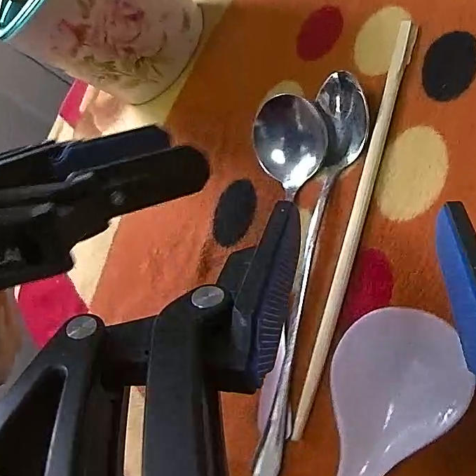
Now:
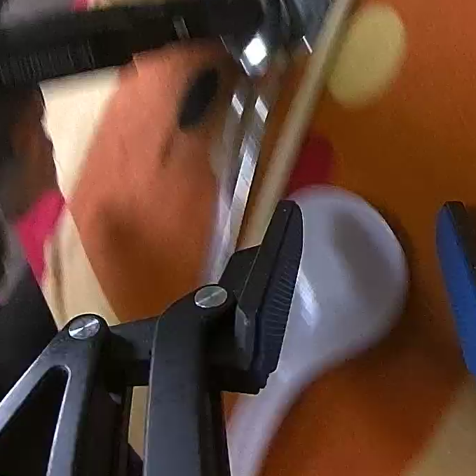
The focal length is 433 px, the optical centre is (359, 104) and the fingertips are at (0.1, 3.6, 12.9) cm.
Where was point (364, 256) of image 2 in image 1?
[430, 358]
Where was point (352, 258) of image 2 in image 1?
[420, 365]
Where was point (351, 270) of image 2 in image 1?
[421, 375]
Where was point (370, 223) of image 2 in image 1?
[433, 329]
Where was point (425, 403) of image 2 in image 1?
out of view
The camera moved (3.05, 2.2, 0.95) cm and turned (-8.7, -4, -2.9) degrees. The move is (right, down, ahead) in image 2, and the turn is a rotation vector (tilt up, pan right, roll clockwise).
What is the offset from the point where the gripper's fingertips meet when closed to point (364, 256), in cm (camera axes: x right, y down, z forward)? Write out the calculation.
Same point in image 1: (430, 358)
Lens distortion: too large to triangulate
Depth by eye ≈ 13.5 cm
Right of the camera ≈ 0.1 cm
Down from the camera ≈ 4.9 cm
Offset = (right, down, depth) - fingertips = (0.1, 4.9, 13.5) - (0.1, 3.6, 12.9) = (0.0, 1.3, 0.6) cm
Between the fingers? maybe
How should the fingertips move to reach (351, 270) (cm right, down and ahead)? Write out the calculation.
Same point in image 1: (421, 375)
Lens distortion: too large to triangulate
Depth by eye ≈ 13.5 cm
Right of the camera ≈ -0.3 cm
Down from the camera ≈ 5.4 cm
Offset = (right, down, depth) - fingertips = (-0.3, 5.4, 13.5) - (0.1, 3.6, 12.9) = (-0.4, 1.8, 0.6) cm
Between the fingers? no
